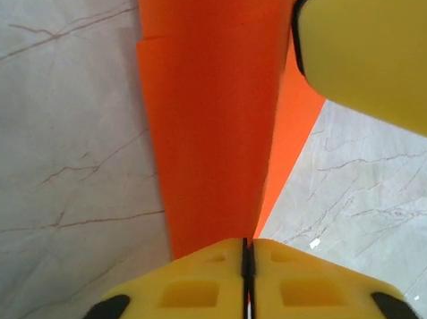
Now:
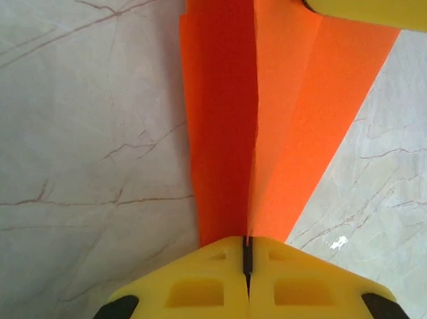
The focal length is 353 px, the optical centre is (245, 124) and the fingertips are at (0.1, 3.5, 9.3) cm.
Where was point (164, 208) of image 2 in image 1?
[109, 229]
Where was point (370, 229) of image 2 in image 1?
[328, 238]
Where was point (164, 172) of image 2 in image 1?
[108, 192]
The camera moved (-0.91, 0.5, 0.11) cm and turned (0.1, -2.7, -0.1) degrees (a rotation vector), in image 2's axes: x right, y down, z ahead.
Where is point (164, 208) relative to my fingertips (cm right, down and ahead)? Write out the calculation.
In image 1: (109, 229)
Lens distortion: small
With the camera's turn undone = (109, 229) rotated by (-0.1, 2.7, 0.1) degrees = (128, 228)
Parallax in x = 128 - 164 = -36 px
Pixels from centre = 128 - 245 = -117 px
Depth = (focal length * move right - pixels from centre * move ahead) / parallax = (353 * (-0.91) - (-117) * 0.11) / (-36) = (-321.23 - (-12.87)) / (-36) = -308.36 / (-36) = 8.6 cm
Right of the camera = (x - centre x) * depth / focal length = (164 - 245) * 8.6 / 353 = -2.0 cm
Down from the camera = (y - centre y) * depth / focal length = (208 - 124) * 8.6 / 353 = 2.0 cm
Offset = (right, down, depth) - fingertips = (-2.0, 2.0, 8.6) - (0.1, 3.5, 9.3) = (-2.1, -1.5, -0.7) cm
Between the fingers? maybe
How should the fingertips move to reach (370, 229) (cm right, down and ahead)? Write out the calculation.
In image 1: (328, 238)
Lens distortion: small
With the camera's turn undone = (328, 238) rotated by (-0.1, 2.7, 0.1) degrees = (346, 240)
Parallax in x = 346 - 370 = -24 px
Pixels from centre = 346 - 245 = 101 px
Depth = (focal length * move right - pixels from centre * move ahead) / parallax = (353 * (-0.91) - 101 * 0.11) / (-24) = (-321.23 - 11.11) / (-24) = -332.34 / (-24) = 13.8 cm
Right of the camera = (x - centre x) * depth / focal length = (370 - 245) * 13.8 / 353 = 4.9 cm
Down from the camera = (y - centre y) * depth / focal length = (229 - 124) * 13.8 / 353 = 4.1 cm
Offset = (right, down, depth) - fingertips = (4.9, 4.1, 13.8) - (0.1, 3.5, 9.3) = (4.8, 0.6, 4.5) cm
Between the fingers? no
